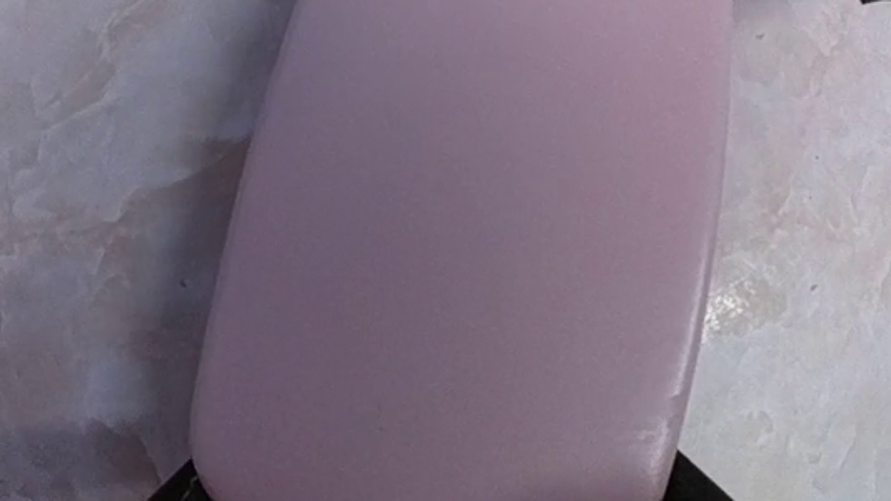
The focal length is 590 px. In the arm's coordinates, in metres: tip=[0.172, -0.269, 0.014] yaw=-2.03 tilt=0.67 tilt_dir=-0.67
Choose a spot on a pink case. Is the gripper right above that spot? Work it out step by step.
Pink case: pixel (451, 344)
Going straight down, the gripper lands at: (432, 471)
Error right in the picture ≈ -0.001 m
Error up in the picture ≈ 0.025 m
Picture right, in the arm's axes = (cos(yaw), sin(yaw)) = (cos(-2.03), sin(-2.03)) = (-0.443, -0.896)
Picture up, in the arm's axes = (-sin(yaw), cos(yaw)) = (0.896, -0.443)
Move = error right * picture right + error up * picture up = -0.001 * (-0.443, -0.896) + 0.025 * (0.896, -0.443) = (0.023, -0.010) m
New position = tip + move = (0.172, -0.269) + (0.023, -0.010) = (0.195, -0.279) m
Distance to move = sqrt(0.023^2 + (-0.010)^2) = 0.025 m
Lined up (within 0.02 m)? 0.025 >= 0.02, so no
